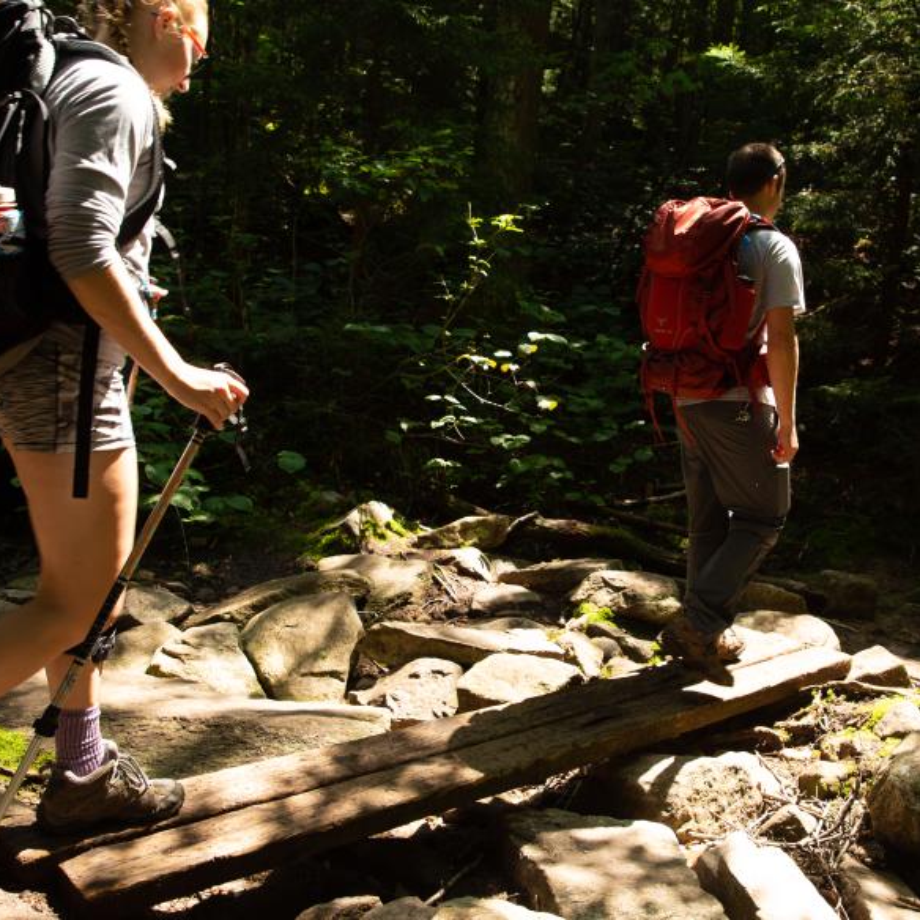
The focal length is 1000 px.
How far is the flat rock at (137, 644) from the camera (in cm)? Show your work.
Endpoints: (158, 620), (113, 672)
True size ≈ 33.1 cm
Size in the image = √((158 − 113)² + (672 − 620)²) = 69 px
Depth = focal length × true size / size in the image = 1000 × 33.1 / 69 = 479.7 cm
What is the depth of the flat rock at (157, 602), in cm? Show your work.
Endpoints: (123, 606), (192, 606)
True size ≈ 39.1 cm
Size in the image = 192 − 123 = 69 px
Depth = focal length × true size / size in the image = 1000 × 39.1 / 69 = 566.7 cm
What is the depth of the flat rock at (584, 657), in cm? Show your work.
Endpoints: (562, 630), (599, 676)
True size ≈ 31.5 cm
Size in the image = √((599 − 562)² + (676 − 630)²) = 59 px
Depth = focal length × true size / size in the image = 1000 × 31.5 / 59 = 533.9 cm
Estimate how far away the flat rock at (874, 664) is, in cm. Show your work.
Endpoints: (847, 673), (911, 683)
True size ≈ 30.9 cm
Size in the image = √((911 − 847)² + (683 − 673)²) = 65 px
Depth = focal length × true size / size in the image = 1000 × 30.9 / 65 = 475.4 cm
